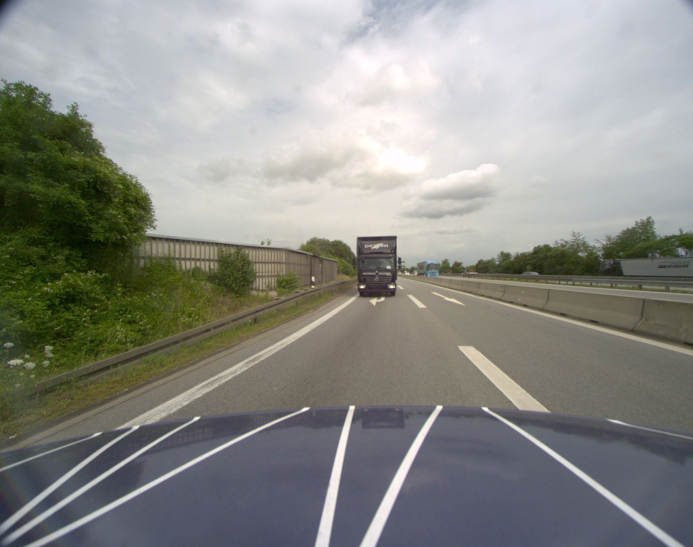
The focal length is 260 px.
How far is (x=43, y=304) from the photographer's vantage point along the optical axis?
5830mm

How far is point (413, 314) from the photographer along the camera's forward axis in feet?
32.0

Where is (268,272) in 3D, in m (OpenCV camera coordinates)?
(-4.35, -0.06, 14.48)

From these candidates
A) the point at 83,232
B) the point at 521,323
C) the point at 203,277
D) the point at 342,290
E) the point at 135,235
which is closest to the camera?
the point at 83,232

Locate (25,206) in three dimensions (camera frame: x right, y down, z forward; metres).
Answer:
(-7.42, -1.53, 6.17)

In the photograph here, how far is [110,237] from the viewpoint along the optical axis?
6.61 m

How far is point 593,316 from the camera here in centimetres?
718

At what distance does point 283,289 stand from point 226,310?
451cm

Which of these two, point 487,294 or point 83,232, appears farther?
point 487,294

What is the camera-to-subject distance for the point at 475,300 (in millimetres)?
13770

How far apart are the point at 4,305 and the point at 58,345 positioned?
4.13ft

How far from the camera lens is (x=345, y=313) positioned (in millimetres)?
10402

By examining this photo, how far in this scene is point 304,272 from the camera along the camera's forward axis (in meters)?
18.9

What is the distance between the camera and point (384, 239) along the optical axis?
1704cm

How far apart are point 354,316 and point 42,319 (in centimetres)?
789

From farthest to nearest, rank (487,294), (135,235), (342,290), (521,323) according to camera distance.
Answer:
(342,290) → (487,294) → (521,323) → (135,235)

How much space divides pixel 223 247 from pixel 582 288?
91.6 feet

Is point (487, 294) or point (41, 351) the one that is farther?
point (487, 294)

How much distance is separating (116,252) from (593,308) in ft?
45.1

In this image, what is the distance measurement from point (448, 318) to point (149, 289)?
10.6 m

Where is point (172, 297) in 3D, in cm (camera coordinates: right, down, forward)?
(-636, 89, 959)

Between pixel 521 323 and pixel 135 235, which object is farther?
pixel 521 323

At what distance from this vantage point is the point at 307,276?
19484 millimetres
